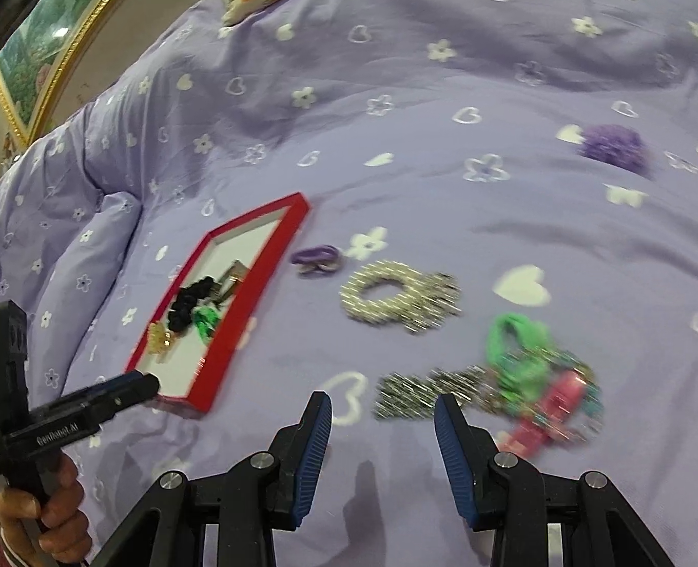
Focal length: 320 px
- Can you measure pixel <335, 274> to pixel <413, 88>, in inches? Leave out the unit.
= 14.0
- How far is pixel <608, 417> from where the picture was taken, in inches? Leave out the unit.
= 4.1
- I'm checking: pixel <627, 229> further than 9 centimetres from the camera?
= Yep.
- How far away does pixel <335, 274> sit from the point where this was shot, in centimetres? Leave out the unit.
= 28.2
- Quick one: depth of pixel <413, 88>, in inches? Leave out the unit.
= 16.8
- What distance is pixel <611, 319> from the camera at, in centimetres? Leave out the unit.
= 13.8
